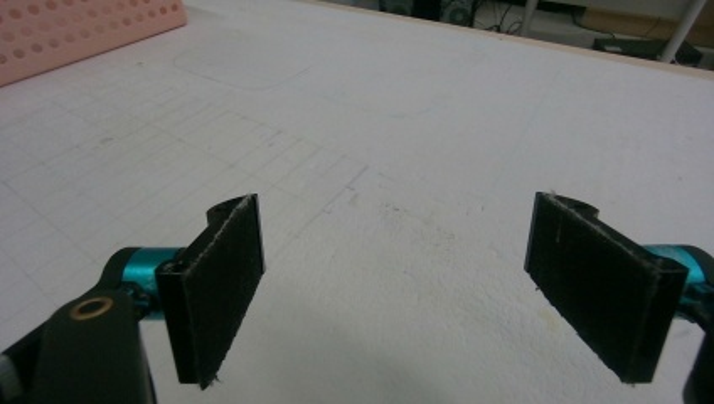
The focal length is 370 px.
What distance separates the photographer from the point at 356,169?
24.0cm

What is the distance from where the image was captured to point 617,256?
0.069m

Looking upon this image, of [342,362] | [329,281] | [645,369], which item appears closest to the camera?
[645,369]

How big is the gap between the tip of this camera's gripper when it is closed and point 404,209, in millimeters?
101

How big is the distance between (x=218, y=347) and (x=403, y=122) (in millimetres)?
232

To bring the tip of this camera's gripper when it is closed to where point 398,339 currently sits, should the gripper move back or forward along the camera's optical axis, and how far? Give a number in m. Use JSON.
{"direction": "forward", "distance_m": 0.044}

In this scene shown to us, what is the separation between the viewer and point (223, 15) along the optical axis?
478 mm

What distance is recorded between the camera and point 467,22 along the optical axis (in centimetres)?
160.3

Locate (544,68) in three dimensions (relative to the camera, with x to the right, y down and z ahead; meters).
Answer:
(0.176, -0.126, 0.338)

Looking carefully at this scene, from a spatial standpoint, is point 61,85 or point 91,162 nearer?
point 91,162

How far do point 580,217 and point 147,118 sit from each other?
1.040ft

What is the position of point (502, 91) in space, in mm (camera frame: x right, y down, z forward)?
(124, -94, 308)

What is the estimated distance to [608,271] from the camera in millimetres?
71

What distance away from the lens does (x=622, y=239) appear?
72 millimetres

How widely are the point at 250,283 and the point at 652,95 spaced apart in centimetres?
35.9

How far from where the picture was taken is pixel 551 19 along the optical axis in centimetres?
223.7

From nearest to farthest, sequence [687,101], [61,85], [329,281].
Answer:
[329,281] < [687,101] < [61,85]

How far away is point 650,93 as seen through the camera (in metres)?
0.303

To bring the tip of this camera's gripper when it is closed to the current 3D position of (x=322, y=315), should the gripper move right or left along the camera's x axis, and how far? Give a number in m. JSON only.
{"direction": "left", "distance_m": 0.024}

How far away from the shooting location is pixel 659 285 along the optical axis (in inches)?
2.42

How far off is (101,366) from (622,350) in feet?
0.288

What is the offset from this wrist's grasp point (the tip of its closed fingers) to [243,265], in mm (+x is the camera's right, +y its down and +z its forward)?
(-36, 7, -24)

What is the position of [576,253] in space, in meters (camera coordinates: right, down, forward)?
(0.049, 0.011, 0.081)

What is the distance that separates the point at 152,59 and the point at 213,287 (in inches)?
15.73

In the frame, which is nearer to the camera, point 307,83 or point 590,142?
point 590,142

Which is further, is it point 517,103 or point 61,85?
point 61,85

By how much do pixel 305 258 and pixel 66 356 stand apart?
5.48 inches
